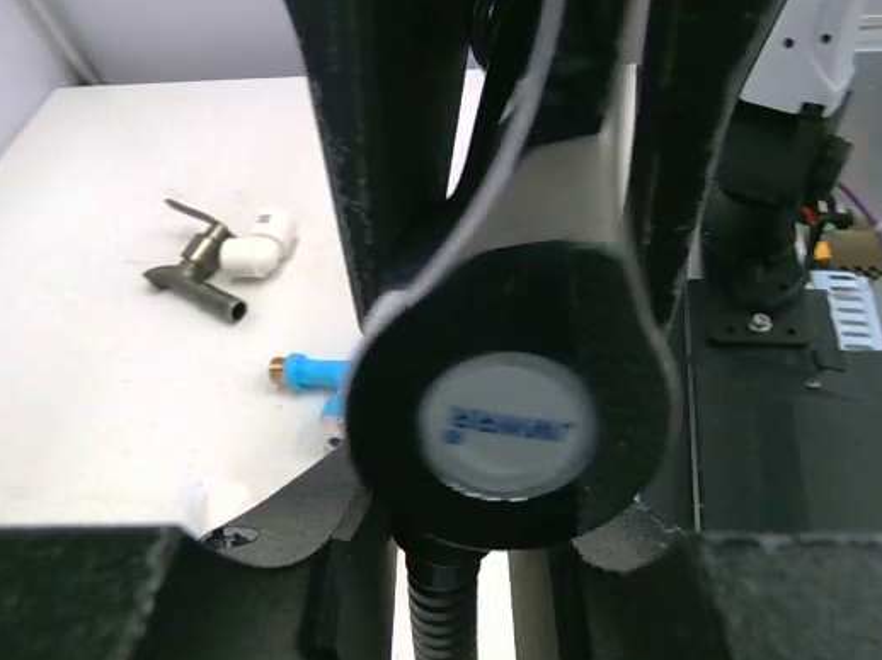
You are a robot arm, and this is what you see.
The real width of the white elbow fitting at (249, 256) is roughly 1.4 inches.
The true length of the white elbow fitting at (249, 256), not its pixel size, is 2.8 inches.
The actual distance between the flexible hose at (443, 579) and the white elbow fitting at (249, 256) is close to 19.8 inches.
